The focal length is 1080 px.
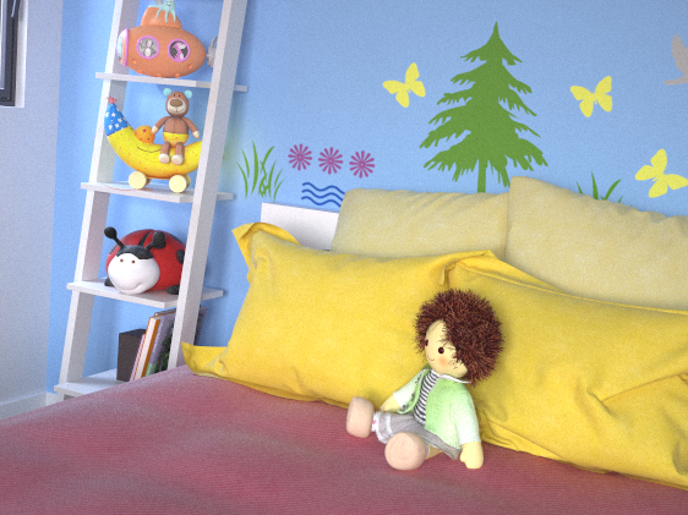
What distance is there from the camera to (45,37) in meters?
3.34

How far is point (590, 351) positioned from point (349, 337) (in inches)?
19.7

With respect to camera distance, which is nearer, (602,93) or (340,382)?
(340,382)

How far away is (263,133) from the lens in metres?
3.10

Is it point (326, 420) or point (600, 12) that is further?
point (600, 12)

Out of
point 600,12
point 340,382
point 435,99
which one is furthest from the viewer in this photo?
point 435,99

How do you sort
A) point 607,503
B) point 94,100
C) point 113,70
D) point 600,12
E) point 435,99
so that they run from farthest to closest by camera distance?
1. point 94,100
2. point 113,70
3. point 435,99
4. point 600,12
5. point 607,503

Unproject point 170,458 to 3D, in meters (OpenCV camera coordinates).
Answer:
(-0.30, 0.35, 1.87)

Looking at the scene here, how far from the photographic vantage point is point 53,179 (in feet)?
11.3

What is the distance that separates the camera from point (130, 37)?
2942 millimetres

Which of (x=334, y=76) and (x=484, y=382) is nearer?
(x=484, y=382)

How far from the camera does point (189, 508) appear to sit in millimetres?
1643

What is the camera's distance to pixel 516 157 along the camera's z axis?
9.08 feet

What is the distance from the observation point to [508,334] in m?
2.10

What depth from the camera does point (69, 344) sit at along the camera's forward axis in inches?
121

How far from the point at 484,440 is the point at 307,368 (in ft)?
1.34

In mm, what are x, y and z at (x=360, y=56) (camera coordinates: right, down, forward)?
(44, -539, 2939)

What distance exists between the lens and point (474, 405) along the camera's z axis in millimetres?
2121

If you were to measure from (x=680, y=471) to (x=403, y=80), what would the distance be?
4.41 feet

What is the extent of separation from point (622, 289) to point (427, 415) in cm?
55

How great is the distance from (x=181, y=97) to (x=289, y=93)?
302 millimetres

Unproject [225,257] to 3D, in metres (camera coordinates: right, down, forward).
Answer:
(-0.35, 0.00, 3.19)

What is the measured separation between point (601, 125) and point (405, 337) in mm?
819
